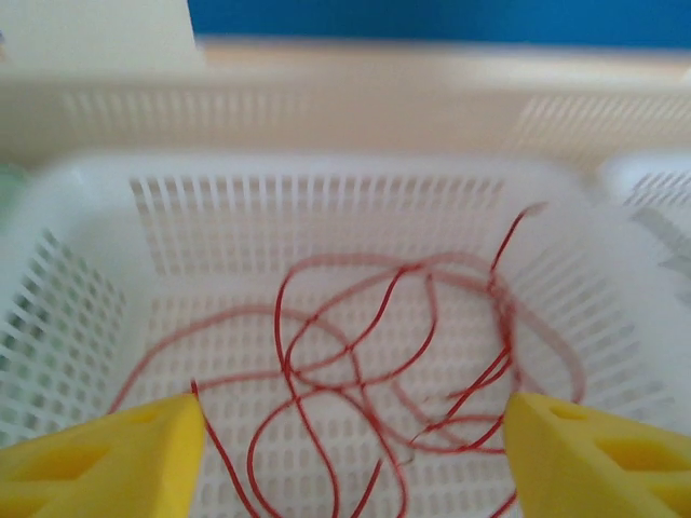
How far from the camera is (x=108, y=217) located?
10.53 inches

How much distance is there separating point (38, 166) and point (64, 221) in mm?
174

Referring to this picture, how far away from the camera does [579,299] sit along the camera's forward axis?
26.7cm

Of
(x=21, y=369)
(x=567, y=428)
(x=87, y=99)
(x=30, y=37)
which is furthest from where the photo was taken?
(x=87, y=99)

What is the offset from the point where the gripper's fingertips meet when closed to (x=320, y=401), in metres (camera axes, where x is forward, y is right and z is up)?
(0.187, -0.019, -0.060)

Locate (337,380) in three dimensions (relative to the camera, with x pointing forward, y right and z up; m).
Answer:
(0.290, -0.006, -0.083)

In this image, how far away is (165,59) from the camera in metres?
0.307

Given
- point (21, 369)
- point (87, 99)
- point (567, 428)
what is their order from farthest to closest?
point (87, 99) → point (21, 369) → point (567, 428)

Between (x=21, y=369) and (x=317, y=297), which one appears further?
(x=317, y=297)

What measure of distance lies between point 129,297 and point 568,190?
1.023 feet

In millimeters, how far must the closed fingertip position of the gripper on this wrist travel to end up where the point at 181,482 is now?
37

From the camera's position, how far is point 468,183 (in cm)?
29.4

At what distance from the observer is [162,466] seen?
76 millimetres

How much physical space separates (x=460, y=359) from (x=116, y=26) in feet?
1.090

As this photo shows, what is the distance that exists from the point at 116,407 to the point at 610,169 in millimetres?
369

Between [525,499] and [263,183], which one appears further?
[263,183]

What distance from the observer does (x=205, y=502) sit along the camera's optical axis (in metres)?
0.241

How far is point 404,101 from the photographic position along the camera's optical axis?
0.360 m

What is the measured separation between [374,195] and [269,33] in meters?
0.139

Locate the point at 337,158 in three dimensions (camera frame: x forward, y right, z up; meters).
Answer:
(0.278, -0.006, 0.066)

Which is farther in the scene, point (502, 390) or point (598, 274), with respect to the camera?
point (502, 390)

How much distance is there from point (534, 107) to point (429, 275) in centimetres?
18.6

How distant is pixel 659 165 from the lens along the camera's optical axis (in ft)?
1.031

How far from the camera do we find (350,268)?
33.2cm

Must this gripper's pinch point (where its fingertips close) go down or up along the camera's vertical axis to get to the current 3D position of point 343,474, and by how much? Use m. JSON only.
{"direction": "down", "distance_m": 0.096}

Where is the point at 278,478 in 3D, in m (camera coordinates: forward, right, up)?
(0.252, -0.041, -0.132)

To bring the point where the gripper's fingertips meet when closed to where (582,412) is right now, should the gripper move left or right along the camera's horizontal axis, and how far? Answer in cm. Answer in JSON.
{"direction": "right", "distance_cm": 4.3}
